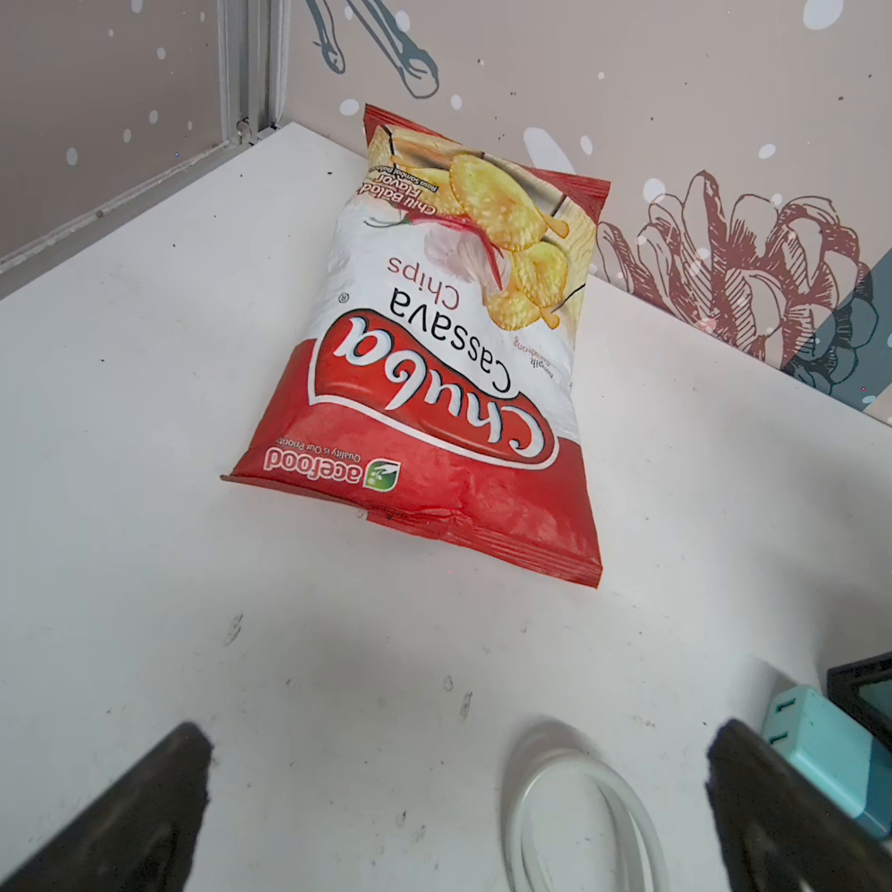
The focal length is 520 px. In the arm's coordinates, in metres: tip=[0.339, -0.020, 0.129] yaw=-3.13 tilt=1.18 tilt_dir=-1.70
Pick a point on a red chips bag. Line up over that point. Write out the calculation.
Red chips bag: pixel (421, 417)
Spot straight below the gripper: (344, 829)
Error right in the image ≈ 0.010 m
Error up in the image ≈ 0.146 m
Image right, in the arm's axes = (cos(yaw), sin(yaw)) = (cos(-3.13), sin(-3.13)) = (-1.000, -0.012)
Image up, in the arm's axes = (-sin(yaw), cos(yaw)) = (0.012, -1.000)
Move = error right · image right + error up · image up = 0.010 · (-1.000, -0.012) + 0.146 · (0.012, -1.000) = (-0.008, -0.146) m
New position = tip + move = (0.339, -0.020) + (-0.008, -0.146) = (0.331, -0.166) m
Length of the move = √((-0.008)² + (-0.146)²) = 0.146 m
Lined up before moving (within 0.02 m)? 0.146 ≥ 0.02, so no
